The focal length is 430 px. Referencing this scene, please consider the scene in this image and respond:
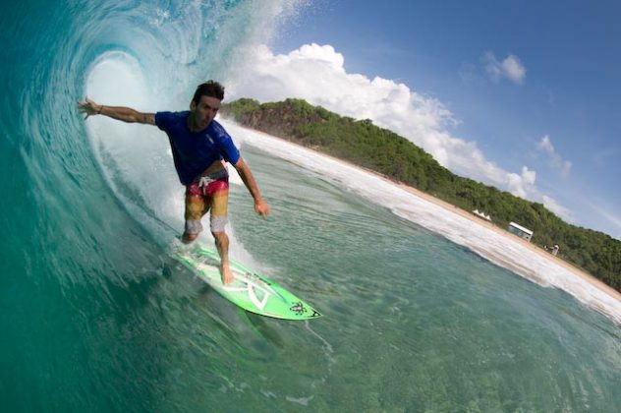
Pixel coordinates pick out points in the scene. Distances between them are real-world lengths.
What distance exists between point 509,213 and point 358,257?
59573 mm

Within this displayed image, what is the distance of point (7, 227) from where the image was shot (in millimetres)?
3572

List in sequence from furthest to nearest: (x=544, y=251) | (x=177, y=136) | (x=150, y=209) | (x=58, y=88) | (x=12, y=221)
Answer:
(x=544, y=251) > (x=150, y=209) > (x=58, y=88) > (x=177, y=136) > (x=12, y=221)

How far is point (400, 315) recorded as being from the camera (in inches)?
307

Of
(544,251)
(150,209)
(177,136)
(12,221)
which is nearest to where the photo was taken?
(12,221)

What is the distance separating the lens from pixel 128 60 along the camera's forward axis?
10508 mm

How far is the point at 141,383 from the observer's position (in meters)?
3.37

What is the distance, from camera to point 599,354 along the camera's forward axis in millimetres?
12188

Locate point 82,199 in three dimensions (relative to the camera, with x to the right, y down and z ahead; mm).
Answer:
(-2974, -96, 5535)

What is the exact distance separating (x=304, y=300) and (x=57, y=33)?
202 inches

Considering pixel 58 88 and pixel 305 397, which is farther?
pixel 58 88

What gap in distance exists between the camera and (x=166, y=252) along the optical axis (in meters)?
6.19

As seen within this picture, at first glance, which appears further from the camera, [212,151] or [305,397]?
[212,151]

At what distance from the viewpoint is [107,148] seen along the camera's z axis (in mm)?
8438

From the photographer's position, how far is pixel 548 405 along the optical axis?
256 inches

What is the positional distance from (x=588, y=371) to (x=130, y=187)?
10.5 meters

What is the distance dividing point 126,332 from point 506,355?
701cm

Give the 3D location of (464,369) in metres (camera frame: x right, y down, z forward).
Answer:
(2.37, 2.51, 6.57)

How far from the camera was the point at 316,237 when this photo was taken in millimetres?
11102

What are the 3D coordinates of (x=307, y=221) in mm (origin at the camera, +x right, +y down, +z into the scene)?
(-103, 456, 12719)

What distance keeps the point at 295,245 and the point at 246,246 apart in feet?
5.10

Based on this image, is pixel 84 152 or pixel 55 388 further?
pixel 84 152

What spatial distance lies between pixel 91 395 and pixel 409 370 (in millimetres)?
4141
